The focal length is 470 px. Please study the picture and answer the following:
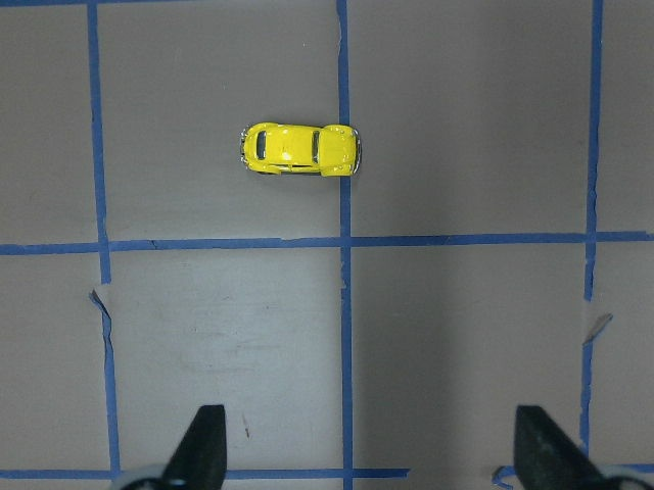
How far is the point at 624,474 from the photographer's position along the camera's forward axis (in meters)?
0.485

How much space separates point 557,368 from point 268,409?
0.296 meters

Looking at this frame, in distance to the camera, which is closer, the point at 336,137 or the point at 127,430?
the point at 336,137

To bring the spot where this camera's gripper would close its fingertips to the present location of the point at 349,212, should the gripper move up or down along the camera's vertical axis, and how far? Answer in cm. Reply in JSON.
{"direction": "up", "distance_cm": 9.1}

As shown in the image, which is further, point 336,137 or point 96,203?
point 96,203

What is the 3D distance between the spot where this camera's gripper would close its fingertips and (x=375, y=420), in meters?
0.346

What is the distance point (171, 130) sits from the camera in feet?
1.511

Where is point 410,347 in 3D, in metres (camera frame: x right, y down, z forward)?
(0.081, 0.101, 0.476)

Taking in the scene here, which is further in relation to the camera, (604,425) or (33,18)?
(604,425)

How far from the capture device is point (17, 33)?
45.3cm

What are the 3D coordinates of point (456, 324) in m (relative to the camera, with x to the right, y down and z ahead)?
(0.127, 0.077, 0.474)

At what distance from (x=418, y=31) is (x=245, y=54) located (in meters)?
0.166

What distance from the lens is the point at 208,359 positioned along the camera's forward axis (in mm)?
479

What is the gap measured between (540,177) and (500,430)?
258 millimetres

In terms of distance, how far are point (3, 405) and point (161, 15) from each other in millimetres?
423

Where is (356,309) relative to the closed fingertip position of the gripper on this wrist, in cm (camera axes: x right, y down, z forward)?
(1.4, 0.6, 31.3)

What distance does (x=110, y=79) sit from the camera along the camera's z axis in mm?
456

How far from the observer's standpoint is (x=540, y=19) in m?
0.449

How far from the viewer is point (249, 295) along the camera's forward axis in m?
0.473

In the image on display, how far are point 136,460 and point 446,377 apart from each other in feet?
1.081

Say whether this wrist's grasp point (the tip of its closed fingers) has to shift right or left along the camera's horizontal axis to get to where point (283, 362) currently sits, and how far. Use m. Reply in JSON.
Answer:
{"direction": "left", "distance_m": 0.059}

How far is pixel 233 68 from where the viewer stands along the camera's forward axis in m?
0.456

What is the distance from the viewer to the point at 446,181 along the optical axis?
463 mm

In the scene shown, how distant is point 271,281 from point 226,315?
5.7 cm

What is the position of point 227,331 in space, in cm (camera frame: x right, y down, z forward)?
(-10.3, 8.5, 47.6)
